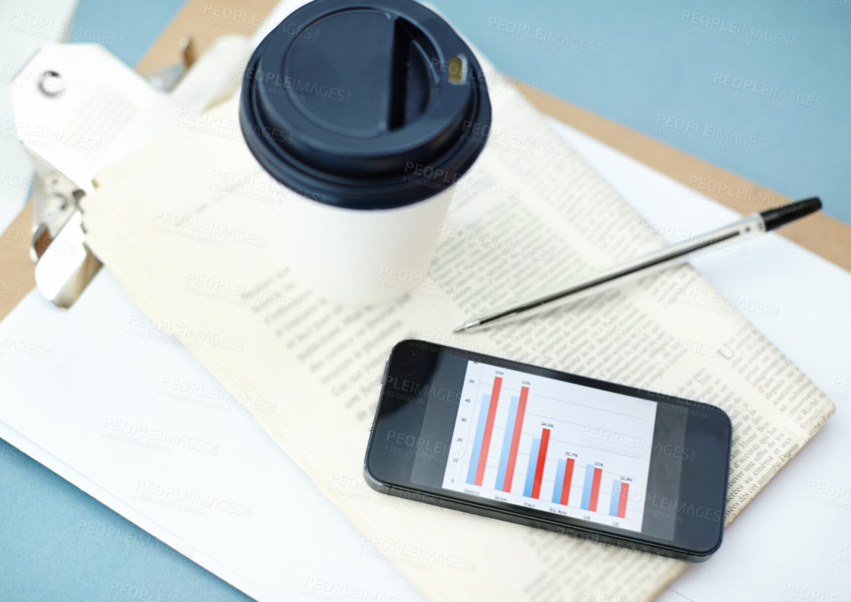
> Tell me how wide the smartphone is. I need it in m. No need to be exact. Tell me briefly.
Maybe 0.05 metres.
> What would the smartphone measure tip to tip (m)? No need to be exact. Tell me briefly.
Approximately 0.12 metres.
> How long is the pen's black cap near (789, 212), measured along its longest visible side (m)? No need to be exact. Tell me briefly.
About 0.02 metres.
